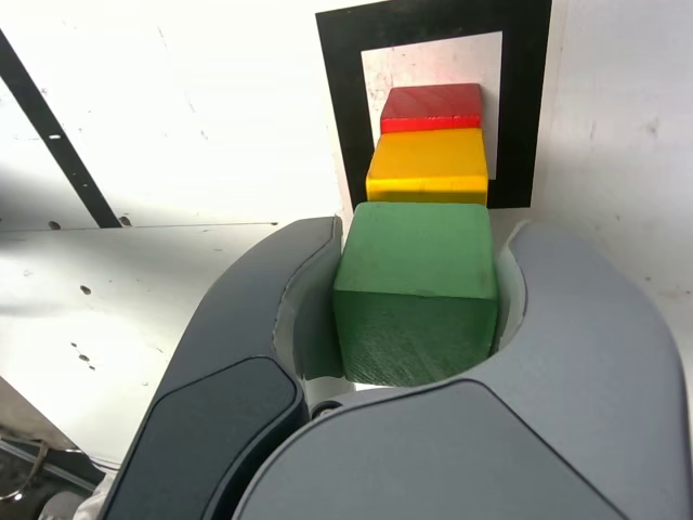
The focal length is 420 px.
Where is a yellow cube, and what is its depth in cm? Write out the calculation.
Location: (431, 165)
Endpoints: (372, 163), (486, 166)
Size in the image = sqrt((486 - 372)^2 + (166 - 163)^2) = 114 px
True size: about 3.9 cm
Depth = focal length * true size / size in the image = 420 * 3.9 / 114 = 14.4 cm
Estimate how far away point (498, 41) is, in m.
0.18
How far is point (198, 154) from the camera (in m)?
0.25
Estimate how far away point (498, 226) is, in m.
0.24
